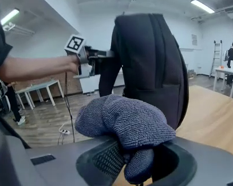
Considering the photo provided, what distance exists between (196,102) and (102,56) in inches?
21.89

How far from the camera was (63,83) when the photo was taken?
3284mm

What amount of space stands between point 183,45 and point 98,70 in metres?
4.527

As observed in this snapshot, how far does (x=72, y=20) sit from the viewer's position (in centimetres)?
185.0

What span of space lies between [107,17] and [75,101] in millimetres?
3047

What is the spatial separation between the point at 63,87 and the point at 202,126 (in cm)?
396.5

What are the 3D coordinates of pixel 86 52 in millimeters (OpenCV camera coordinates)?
(-110, -140, 296)

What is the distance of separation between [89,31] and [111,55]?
10.531 feet

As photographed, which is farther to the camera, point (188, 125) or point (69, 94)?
point (69, 94)

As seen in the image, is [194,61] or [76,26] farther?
[194,61]

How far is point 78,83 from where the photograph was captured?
3.327 meters

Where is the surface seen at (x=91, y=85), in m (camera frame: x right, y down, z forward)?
(-0.924, -0.272, 3.283)

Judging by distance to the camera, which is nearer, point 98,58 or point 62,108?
point 98,58

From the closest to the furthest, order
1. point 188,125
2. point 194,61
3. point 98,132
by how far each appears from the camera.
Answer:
point 98,132 → point 188,125 → point 194,61

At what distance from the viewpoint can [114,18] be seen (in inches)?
99.23

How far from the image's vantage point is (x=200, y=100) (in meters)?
0.374

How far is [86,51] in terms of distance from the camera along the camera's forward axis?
295 mm

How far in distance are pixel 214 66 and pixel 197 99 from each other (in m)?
4.665

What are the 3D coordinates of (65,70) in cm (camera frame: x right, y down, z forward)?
(-19.7, -8.2, 31.7)

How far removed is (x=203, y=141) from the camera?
0.174 m

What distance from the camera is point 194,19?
2301 millimetres

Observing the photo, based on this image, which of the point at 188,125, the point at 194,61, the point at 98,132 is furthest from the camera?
the point at 194,61

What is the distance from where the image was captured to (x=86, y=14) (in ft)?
7.853
